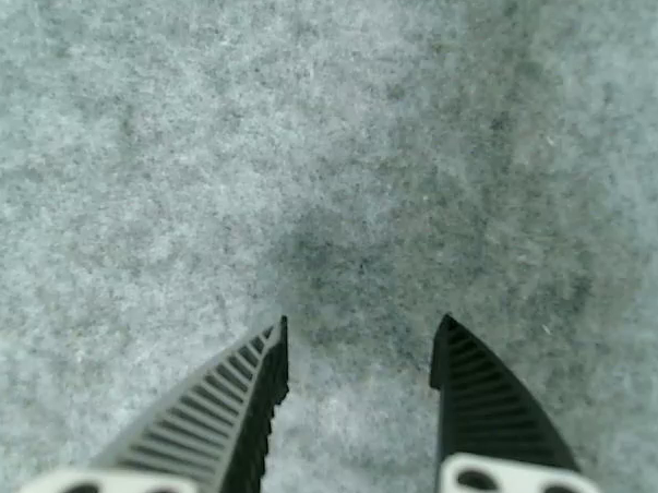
Let me know the depth of point [378, 125]. I need it in inches. Just the number. 5
Estimate the camera's range to point [42, 122]. I need it in inches. Just the number. 5
depth from camera for point [132, 105]
I need it in inches. Just the number. 5
How far does the camera sit from point [66, 119]? I need it in inches. Just the number. 5
Need depth of point [214, 338] from the camera. I need it in inches. Just the number. 5
what is distance of point [93, 433] to the camera
I need it in inches. Just the number. 5
